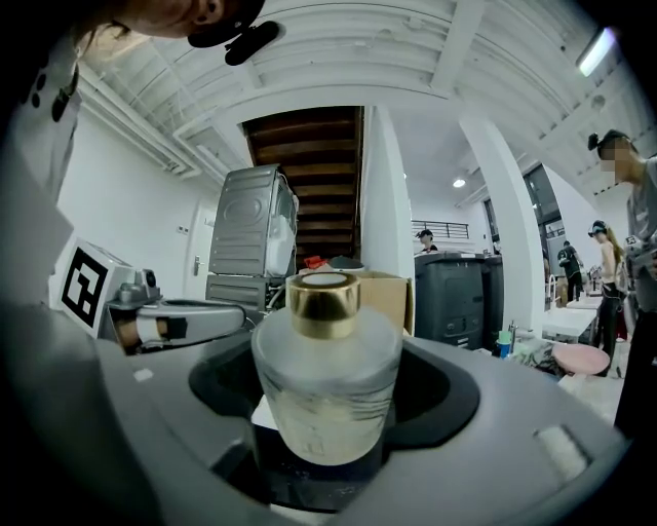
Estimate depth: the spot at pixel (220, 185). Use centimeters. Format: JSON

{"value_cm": 229.2}

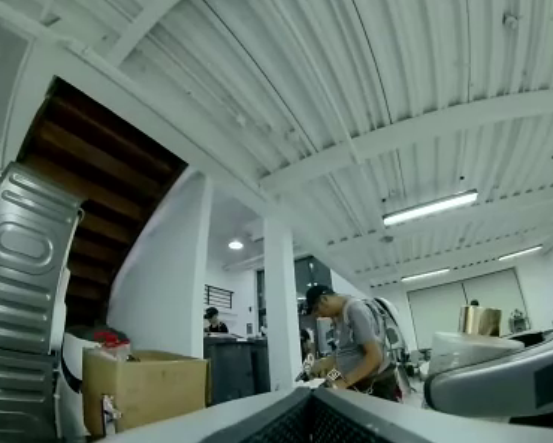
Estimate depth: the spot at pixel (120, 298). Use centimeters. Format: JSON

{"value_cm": 221.2}

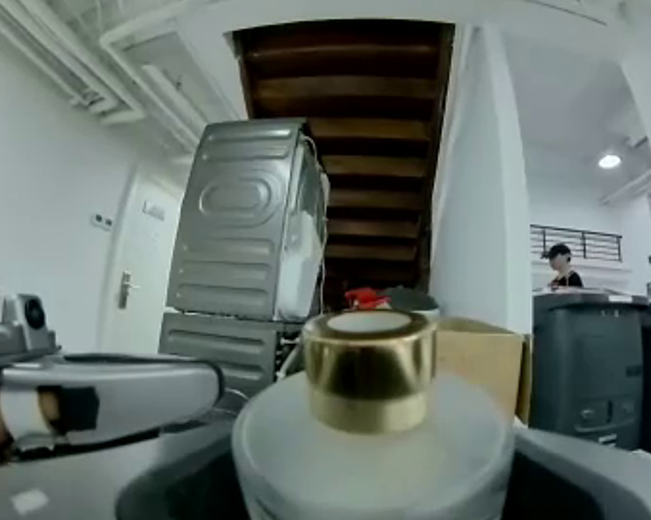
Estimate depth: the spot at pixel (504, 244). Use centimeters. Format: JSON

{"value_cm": 88.5}

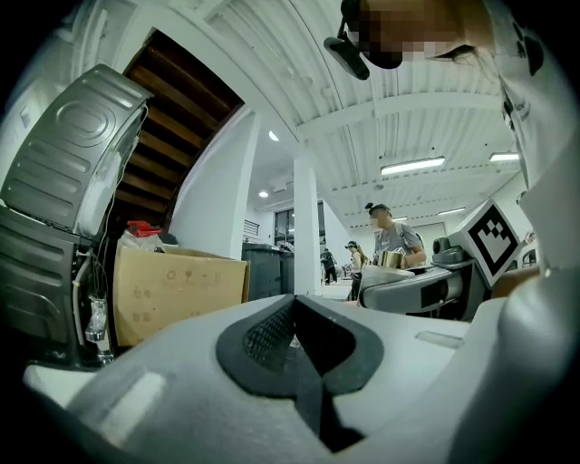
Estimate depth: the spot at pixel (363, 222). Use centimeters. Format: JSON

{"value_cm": 433.0}

